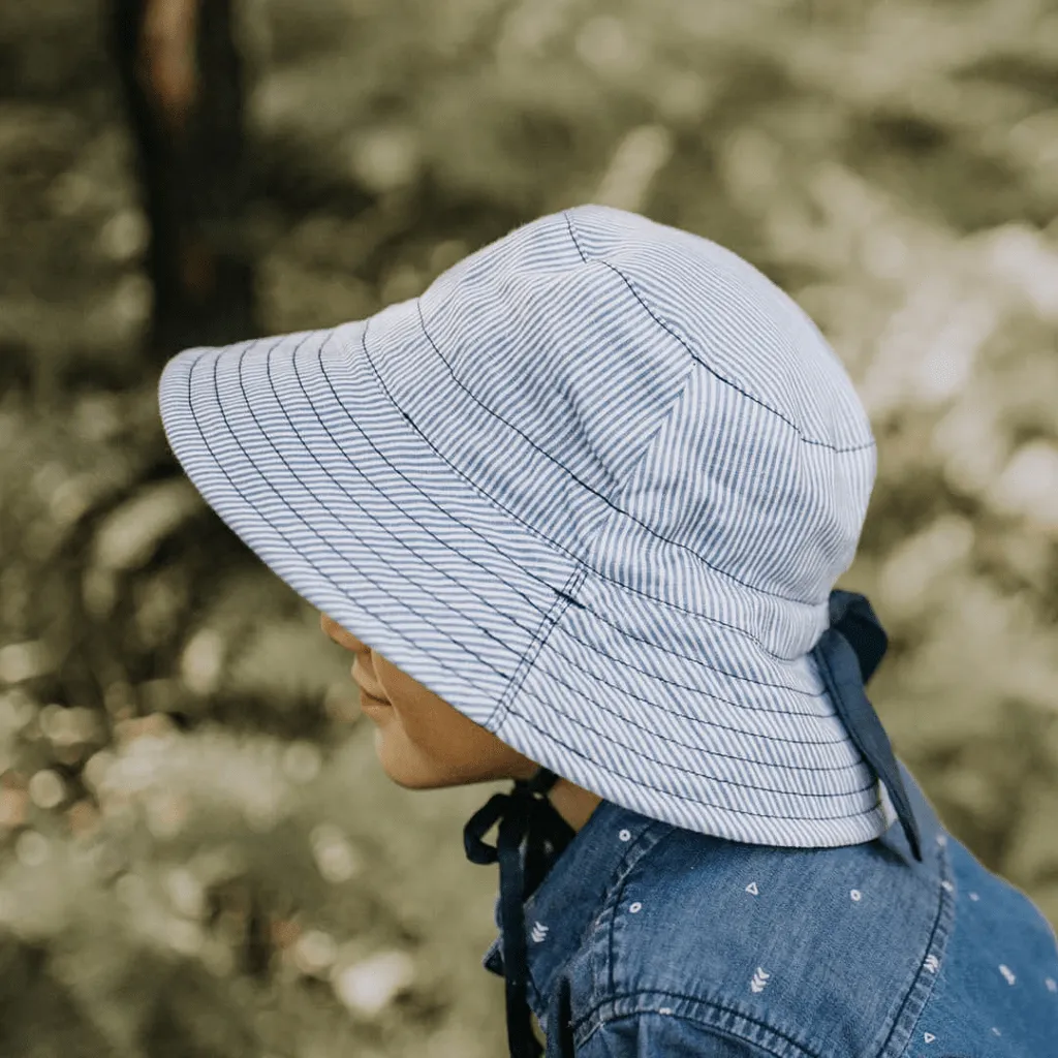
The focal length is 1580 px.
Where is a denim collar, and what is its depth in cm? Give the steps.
Position in the image: (572, 894)
Endpoints: (530, 1002), (627, 809)
Size in the image = √((627 - 530)² + (1002 - 809)²) = 216 px
Actual size ≈ 8.0 cm
Distance = focal length × actual size / size in the image = 1580 × 8.0 / 216 = 58.5 cm
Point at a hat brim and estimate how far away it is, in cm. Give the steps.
Position in the image: (503, 599)
Endpoints: (170, 366), (858, 842)
Size in the image = √((858 - 170)² + (842 - 366)²) = 837 px
Actual size ≈ 28.2 cm
Distance = focal length × actual size / size in the image = 1580 × 28.2 / 837 = 53.2 cm
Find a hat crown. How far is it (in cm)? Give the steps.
Position in the image: (642, 401)
Endpoints: (426, 296), (862, 511)
Size in the image = √((862 - 426)² + (511 - 296)²) = 486 px
Actual size ≈ 16.4 cm
Distance = focal length × actual size / size in the image = 1580 × 16.4 / 486 = 53.3 cm
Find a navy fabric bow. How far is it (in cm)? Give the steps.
Position in the image: (852, 702)
Endpoints: (834, 591), (916, 858)
Size in the image = √((916 - 834)² + (858 - 591)²) = 279 px
Actual size ≈ 10.6 cm
Distance = focal length × actual size / size in the image = 1580 × 10.6 / 279 = 60.0 cm
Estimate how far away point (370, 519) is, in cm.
54.0
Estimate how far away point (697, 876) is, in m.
0.561
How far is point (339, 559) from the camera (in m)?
0.533
